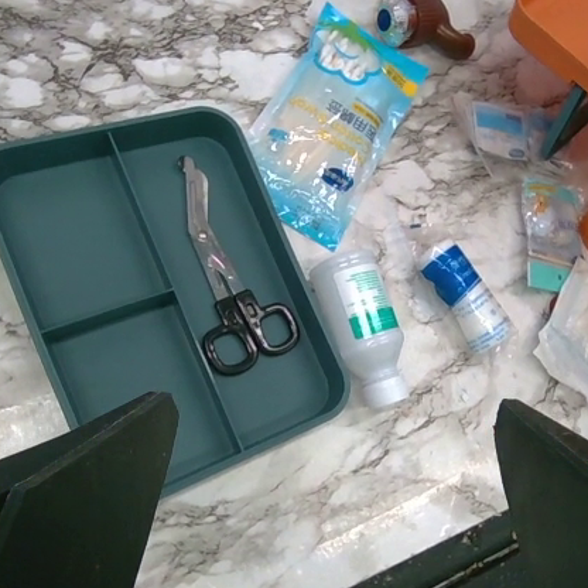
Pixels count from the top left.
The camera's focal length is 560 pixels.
To slide the teal tray at <84, 208> toward the centre of the photo, which side of it should you push on, right or left?
left

In a horizontally flipped print of this photo, which half, left or right, should you tell a friend to check for the part of the teal tray at <84, 208>?
right

